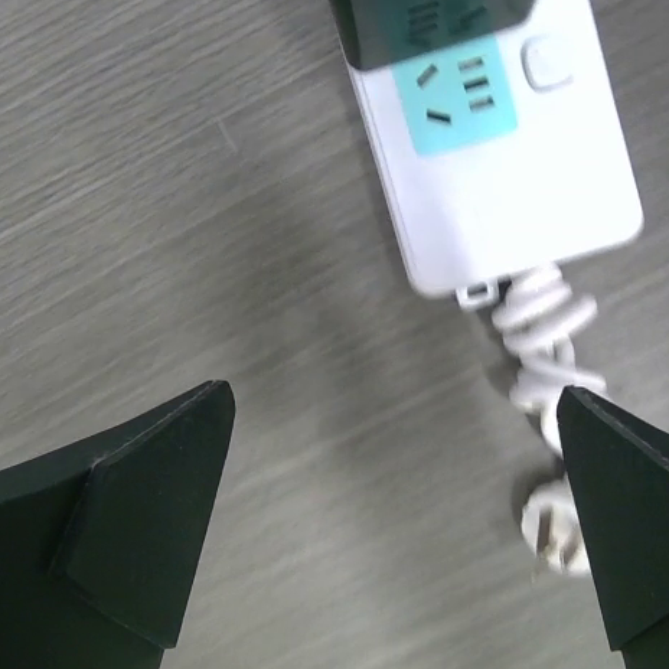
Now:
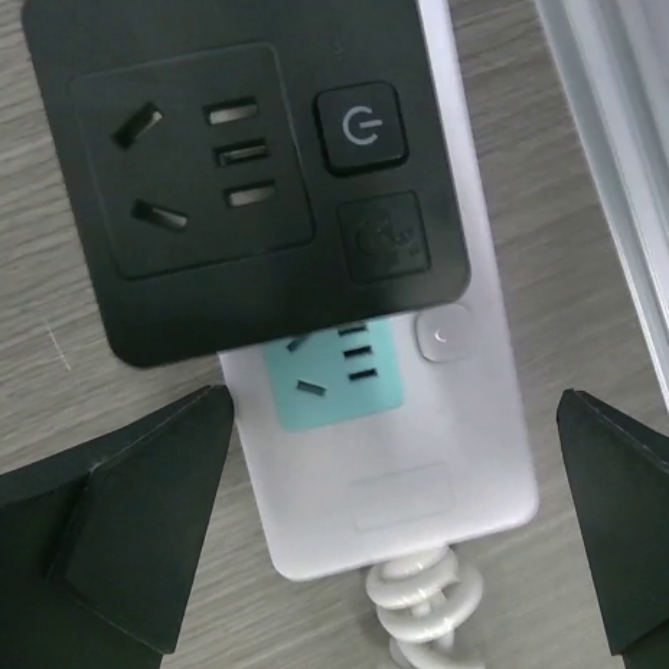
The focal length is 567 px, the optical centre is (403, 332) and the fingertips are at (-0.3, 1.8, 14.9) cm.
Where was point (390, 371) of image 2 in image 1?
[504, 99]
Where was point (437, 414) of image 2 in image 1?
[545, 142]
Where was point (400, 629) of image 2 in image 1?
[522, 343]
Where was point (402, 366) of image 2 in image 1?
[514, 94]
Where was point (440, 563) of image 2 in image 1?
[553, 284]
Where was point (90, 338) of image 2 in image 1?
[251, 124]
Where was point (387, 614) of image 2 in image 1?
[510, 334]
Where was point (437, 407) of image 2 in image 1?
[545, 135]
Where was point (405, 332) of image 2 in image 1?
[515, 61]
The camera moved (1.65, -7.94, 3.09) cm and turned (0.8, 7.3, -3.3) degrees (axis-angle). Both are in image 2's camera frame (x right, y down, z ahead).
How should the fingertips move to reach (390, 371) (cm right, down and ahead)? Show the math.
Match in image 1: (504, 99)
Lens distortion: small
Corrected for the turn = (504, 99) rotated by (-0.8, -7.3, 3.3) degrees = (443, 116)
Disparity in y = 116 - 371 = -255 px
Pixels from centre = 116 - 332 = -216 px
Depth = (focal length · move down - pixels from centre · move ahead) / disparity = (567 · (-7.94) - (-216) · 3.09) / (-255) = (-4501.98 - (-667.44)) / (-255) = -3834.54 / (-255) = 15.0 cm
Right of the camera = (x - centre x) · depth / focal length = (390 - 403) · 15.0 / 567 = -0.3 cm
Down from the camera = (y - centre y) · depth / focal length = (371 - 332) · 15.0 / 567 = 1.0 cm
From the fingertips = (right, down, depth) - fingertips = (-0.3, 1.0, 15.0) - (-0.3, 1.8, 14.9) = (0.0, -0.8, 0.1) cm
Between the fingers? maybe
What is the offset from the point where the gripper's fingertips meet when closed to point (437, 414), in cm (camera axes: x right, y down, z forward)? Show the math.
Match in image 1: (545, 142)
Lens distortion: small
Corrected for the turn = (545, 142) rotated by (-0.8, -7.3, 3.3) degrees = (480, 161)
Disparity in y = 161 - 414 = -253 px
Pixels from centre = 161 - 332 = -171 px
Depth = (focal length · move down - pixels from centre · move ahead) / disparity = (567 · (-7.94) - (-171) · 3.09) / (-253) = (-4501.98 - (-528.39)) / (-253) = -3973.59 / (-253) = 15.7 cm
Right of the camera = (x - centre x) · depth / focal length = (437 - 403) · 15.7 / 567 = 0.9 cm
Down from the camera = (y - centre y) · depth / focal length = (414 - 332) · 15.7 / 567 = 2.3 cm
From the fingertips = (right, down, depth) - fingertips = (0.9, 2.3, 15.7) - (-0.3, 1.8, 14.9) = (1.2, 0.5, 0.8) cm
Between the fingers? yes
